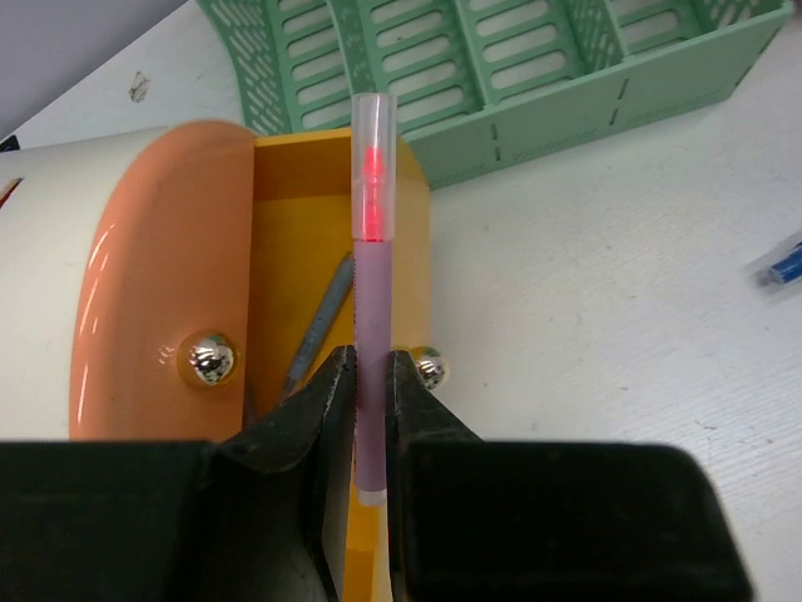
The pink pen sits 5 inches from the camera.
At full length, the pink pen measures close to 5 inches.
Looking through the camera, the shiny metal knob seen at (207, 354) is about 7 inches away.
